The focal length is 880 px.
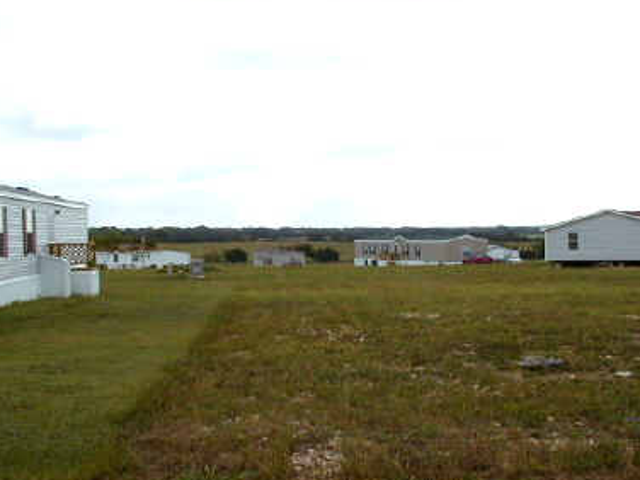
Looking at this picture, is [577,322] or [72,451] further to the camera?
[577,322]

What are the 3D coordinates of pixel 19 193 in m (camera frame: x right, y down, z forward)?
(-7.69, -1.20, 22.33)

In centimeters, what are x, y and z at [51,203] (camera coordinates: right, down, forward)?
(-762, -104, 2482)

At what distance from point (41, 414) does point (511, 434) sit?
13.3ft

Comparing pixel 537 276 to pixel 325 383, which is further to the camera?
pixel 537 276

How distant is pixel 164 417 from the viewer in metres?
7.78

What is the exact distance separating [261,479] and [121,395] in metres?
3.39

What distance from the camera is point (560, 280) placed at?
31.3 meters

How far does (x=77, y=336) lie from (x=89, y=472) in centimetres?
826

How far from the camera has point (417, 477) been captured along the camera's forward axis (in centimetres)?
578

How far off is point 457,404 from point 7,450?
4.04m

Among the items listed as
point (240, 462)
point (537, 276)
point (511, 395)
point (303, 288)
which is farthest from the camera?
point (537, 276)

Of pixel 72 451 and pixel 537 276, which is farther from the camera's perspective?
pixel 537 276

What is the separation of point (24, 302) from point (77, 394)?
43.4 feet

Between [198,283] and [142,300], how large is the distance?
937 cm

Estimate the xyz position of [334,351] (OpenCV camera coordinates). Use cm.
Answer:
(20, 153, 1203)

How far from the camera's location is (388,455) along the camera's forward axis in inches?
249

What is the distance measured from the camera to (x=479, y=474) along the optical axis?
19.3ft

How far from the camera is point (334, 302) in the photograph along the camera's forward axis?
21.4 meters

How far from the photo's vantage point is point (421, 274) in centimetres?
3806

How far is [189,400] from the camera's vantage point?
8.58 metres

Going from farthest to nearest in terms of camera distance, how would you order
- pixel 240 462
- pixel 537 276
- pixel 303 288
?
1. pixel 537 276
2. pixel 303 288
3. pixel 240 462

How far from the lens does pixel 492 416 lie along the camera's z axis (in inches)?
303
